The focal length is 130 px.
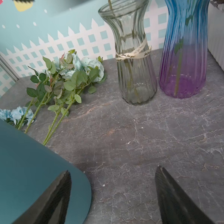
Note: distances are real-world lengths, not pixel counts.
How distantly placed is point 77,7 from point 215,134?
61.4cm

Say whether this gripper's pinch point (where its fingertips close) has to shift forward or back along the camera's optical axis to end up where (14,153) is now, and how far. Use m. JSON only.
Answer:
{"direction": "forward", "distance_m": 0.024}

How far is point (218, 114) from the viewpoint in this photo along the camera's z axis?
0.890 feet

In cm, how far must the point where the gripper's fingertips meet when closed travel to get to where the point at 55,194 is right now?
4.0

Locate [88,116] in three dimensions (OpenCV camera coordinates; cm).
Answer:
(-7.3, 1.3, 38.3)

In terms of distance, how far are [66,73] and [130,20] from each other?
317 millimetres

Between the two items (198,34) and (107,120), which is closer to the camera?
(198,34)

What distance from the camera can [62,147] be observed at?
33.7cm

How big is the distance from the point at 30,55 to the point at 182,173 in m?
0.849

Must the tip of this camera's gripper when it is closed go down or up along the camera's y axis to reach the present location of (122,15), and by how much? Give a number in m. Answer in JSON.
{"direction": "up", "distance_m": 0.200}

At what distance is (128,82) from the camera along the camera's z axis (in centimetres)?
30.8

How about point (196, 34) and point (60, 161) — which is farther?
point (196, 34)

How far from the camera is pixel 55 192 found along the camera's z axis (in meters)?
0.074

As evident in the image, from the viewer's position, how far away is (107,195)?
23.5 cm

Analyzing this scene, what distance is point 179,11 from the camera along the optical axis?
0.700ft

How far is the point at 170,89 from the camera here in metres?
0.320

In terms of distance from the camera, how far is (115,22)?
0.719 ft

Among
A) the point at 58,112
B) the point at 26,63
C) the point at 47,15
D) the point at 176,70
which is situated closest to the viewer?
the point at 176,70

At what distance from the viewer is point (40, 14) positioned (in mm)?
543

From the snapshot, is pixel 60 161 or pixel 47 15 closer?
pixel 60 161

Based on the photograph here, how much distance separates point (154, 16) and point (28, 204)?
611mm

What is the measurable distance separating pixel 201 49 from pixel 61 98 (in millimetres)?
390

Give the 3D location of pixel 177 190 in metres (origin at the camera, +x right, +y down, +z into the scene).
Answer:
(0.036, 0.041, 0.071)

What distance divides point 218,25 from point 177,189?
1.422 ft

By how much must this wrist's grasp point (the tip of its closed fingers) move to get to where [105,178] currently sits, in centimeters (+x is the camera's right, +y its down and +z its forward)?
(-1.3, 7.6, 15.8)

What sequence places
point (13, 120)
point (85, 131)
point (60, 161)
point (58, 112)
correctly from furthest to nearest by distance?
point (13, 120)
point (58, 112)
point (85, 131)
point (60, 161)

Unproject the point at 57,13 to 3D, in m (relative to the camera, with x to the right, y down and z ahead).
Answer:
(-0.234, -0.395, 0.527)
